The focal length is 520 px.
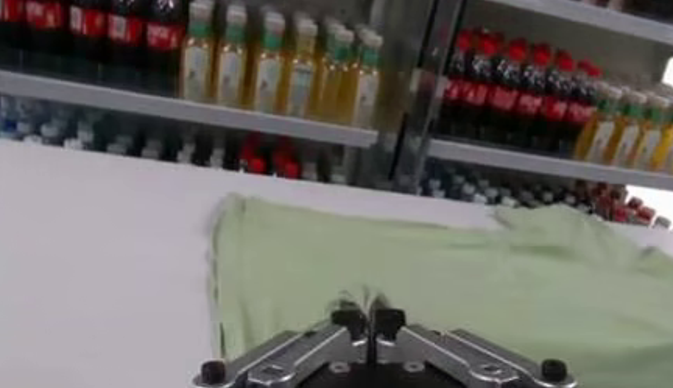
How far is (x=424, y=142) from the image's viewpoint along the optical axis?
104.9 centimetres

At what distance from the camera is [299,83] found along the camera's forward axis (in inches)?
42.37

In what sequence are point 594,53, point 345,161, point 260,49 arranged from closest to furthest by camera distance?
point 260,49
point 345,161
point 594,53

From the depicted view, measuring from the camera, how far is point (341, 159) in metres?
1.35

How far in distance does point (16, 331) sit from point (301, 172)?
3.123ft

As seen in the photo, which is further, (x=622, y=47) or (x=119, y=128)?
(x=622, y=47)

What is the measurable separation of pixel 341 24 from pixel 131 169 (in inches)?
29.72

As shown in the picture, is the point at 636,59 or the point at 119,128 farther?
the point at 636,59

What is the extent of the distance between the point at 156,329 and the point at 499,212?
1.441 ft

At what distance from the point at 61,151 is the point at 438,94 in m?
0.71

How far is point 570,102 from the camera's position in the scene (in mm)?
1227

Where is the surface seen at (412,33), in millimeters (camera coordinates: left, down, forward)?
(-151, -321, 1031)

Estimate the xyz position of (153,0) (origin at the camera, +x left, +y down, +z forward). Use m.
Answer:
(0.353, -0.371, 0.984)

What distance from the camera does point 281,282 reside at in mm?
395

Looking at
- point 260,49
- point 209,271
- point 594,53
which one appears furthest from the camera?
point 594,53

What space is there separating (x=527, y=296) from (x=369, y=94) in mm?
741

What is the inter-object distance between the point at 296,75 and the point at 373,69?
16.7 cm

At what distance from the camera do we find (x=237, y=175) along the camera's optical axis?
566 mm

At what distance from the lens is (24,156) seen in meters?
0.49

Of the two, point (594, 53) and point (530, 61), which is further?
point (594, 53)

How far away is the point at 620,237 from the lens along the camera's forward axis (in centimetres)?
61.7

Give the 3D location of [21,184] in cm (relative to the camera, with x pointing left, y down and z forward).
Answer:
(27.7, -0.8, 44.7)

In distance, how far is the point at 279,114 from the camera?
3.619ft
